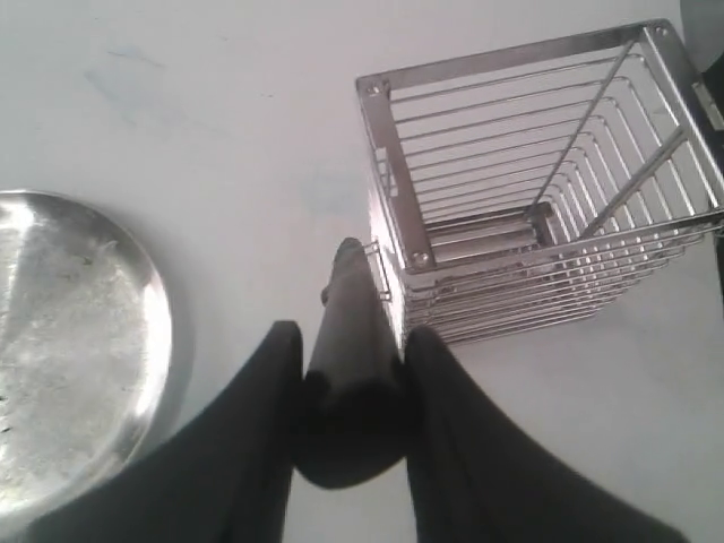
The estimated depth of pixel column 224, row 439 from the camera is 0.08 m.
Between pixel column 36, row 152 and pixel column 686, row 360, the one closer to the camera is pixel column 686, row 360.
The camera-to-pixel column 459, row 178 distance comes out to 0.48 m.
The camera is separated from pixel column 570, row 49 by 0.27 m.
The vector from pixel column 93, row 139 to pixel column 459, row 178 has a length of 0.32 m.
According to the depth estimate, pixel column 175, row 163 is 0.48 m from the camera.
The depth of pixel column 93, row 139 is 0.49 m.
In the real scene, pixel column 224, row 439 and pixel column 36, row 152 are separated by 0.50 m, point to point.
